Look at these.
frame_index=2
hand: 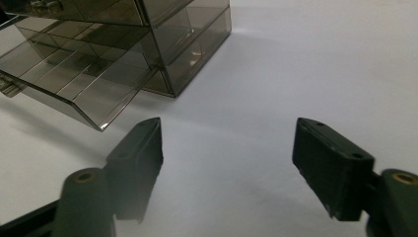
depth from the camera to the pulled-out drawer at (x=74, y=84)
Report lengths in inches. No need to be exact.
approx. 10 inches

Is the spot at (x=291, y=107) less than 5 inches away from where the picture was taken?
no

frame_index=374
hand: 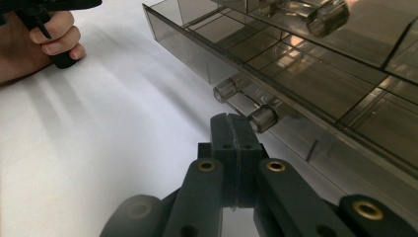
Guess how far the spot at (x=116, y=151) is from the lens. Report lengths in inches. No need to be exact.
approx. 6 inches

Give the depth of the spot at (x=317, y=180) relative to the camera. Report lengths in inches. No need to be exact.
approx. 4 inches

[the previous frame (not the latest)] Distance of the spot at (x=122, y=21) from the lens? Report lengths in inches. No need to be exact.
approx. 6 inches

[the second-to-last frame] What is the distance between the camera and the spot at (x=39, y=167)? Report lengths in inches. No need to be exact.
approx. 7 inches

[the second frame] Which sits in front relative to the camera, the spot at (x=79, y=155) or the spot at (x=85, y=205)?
the spot at (x=85, y=205)

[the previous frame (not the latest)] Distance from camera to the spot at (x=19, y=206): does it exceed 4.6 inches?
yes

